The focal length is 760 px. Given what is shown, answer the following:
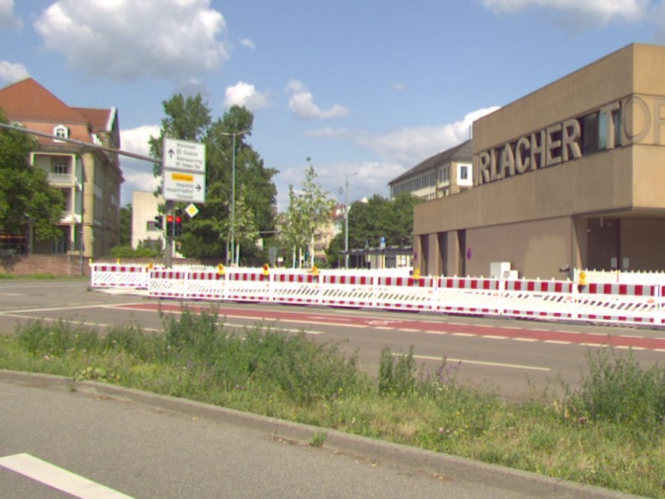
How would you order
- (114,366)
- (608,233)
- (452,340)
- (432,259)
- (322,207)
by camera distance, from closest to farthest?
(114,366)
(452,340)
(608,233)
(322,207)
(432,259)

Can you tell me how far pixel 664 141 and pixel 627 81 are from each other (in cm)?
199

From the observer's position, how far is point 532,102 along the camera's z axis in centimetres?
2740

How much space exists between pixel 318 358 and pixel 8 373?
3.86 metres

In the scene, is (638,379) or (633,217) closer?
(638,379)

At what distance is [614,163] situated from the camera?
862 inches

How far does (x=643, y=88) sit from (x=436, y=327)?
393 inches

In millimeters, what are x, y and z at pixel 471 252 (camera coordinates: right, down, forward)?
(6247, 110, 33626)

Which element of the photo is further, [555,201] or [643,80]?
[555,201]

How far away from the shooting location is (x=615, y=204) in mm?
21875

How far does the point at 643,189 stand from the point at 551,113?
585cm

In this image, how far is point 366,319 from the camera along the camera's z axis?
19.2 m

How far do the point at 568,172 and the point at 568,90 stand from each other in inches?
105

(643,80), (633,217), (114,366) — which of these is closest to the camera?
(114,366)

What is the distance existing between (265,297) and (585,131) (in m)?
14.0

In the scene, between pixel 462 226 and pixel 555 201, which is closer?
pixel 555 201

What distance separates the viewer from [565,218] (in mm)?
24942

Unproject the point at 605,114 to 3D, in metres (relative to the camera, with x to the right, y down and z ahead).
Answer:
(8.43, -4.03, 22.63)

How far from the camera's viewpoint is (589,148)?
83.3 feet

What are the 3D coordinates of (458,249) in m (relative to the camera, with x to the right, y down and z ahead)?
(6.05, 0.02, 35.63)

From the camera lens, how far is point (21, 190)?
8214 centimetres

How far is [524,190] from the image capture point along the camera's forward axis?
2813 cm

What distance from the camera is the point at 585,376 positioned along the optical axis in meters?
9.84
